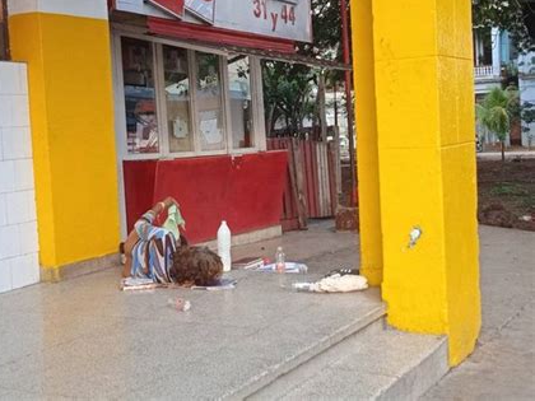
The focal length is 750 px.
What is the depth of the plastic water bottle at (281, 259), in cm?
726.6
